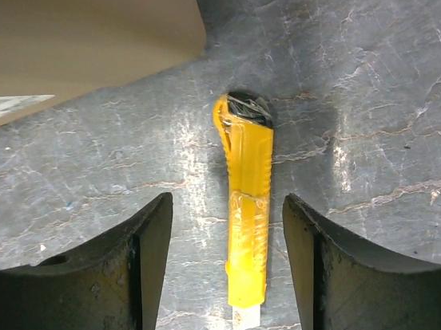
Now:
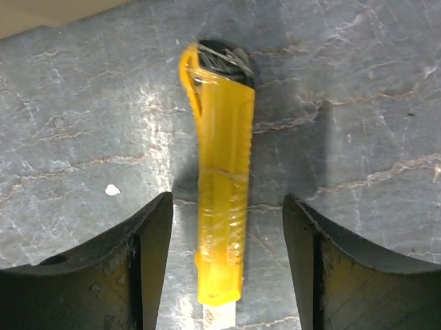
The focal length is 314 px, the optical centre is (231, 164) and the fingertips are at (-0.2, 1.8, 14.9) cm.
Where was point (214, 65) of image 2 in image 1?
[240, 112]
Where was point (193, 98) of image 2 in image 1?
[224, 137]
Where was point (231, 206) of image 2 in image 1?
[255, 224]
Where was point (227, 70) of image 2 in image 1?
[250, 115]
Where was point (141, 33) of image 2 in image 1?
[183, 85]
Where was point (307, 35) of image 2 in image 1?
[316, 85]
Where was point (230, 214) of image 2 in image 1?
[254, 230]
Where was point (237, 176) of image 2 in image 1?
[260, 199]
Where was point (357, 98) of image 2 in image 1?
[359, 134]
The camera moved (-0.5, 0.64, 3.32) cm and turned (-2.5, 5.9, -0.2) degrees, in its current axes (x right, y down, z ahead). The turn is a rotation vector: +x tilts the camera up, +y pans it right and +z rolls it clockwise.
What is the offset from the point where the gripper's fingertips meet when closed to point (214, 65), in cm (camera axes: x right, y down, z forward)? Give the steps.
In image 1: (240, 112)
Lens distortion: small
Corrected for the turn = (240, 112) rotated by (2.5, -5.9, 0.2) degrees = (208, 98)
Disparity in y = 98 − 65 = 33 px
Pixels from centre = 98 − 164 = -66 px
Depth = (focal length × move down − pixels from centre × move ahead) ÷ disparity = (314 × 0.64 − (-66) × 3.32) ÷ 33 = (200.96 − (-219.12)) ÷ 33 = 420.08 ÷ 33 = 12.7 cm
Right of the camera = (x − centre x) × depth ÷ focal length = (214 − 231) × 12.7 ÷ 314 = -0.7 cm
Down from the camera = (y − centre y) × depth ÷ focal length = (65 − 164) × 12.7 ÷ 314 = -4.0 cm
Offset = (right, down, depth) − fingertips = (-0.7, -4.0, 12.7) − (-0.2, 1.8, 14.9) = (-0.5, -5.8, -2.2) cm
Between the fingers? no
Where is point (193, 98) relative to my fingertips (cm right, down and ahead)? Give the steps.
In image 1: (224, 137)
Lens distortion: small
Corrected for the turn = (224, 137) rotated by (2.5, -5.9, 0.2) degrees = (191, 123)
Disparity in y = 123 − 98 = 25 px
Pixels from centre = 123 − 164 = -41 px
Depth = (focal length × move down − pixels from centre × move ahead) ÷ disparity = (314 × 0.64 − (-41) × 3.32) ÷ 25 = (200.96 − (-136.12)) ÷ 25 = 337.08 ÷ 25 = 13.5 cm
Right of the camera = (x − centre x) × depth ÷ focal length = (193 − 231) × 13.5 ÷ 314 = -1.6 cm
Down from the camera = (y − centre y) × depth ÷ focal length = (98 − 164) × 13.5 ÷ 314 = -2.8 cm
Offset = (right, down, depth) − fingertips = (-1.6, -2.8, 13.5) − (-0.2, 1.8, 14.9) = (-1.4, -4.6, -1.4) cm
Between the fingers? no
